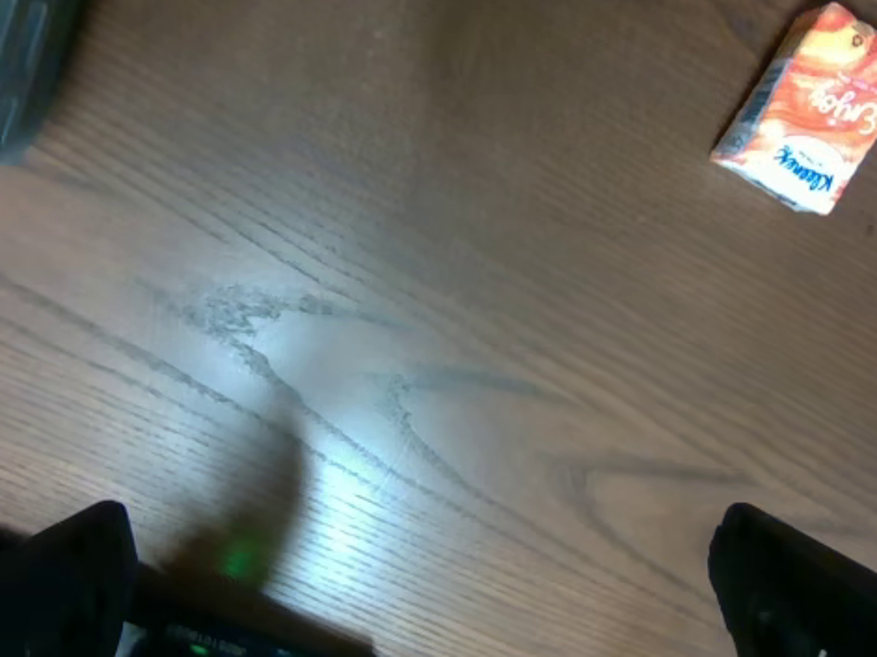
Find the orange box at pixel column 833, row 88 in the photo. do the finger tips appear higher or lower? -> lower
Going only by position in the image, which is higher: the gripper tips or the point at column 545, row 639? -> the gripper tips
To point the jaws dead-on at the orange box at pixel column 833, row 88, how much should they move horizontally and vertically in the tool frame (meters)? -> 0.17 meters right; 0.05 meters up
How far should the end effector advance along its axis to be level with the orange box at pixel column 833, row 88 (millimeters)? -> approximately 201 millimeters
